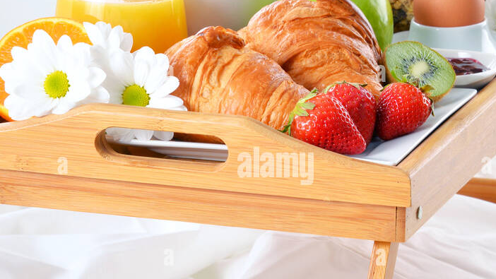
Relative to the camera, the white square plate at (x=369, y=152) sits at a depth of 891 mm.
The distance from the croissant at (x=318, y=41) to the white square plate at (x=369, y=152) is 97 mm.
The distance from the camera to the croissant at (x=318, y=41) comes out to 955 mm.
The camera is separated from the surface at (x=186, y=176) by 876 mm.
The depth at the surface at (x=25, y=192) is 902 mm.
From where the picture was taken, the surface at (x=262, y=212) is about 877 mm away.
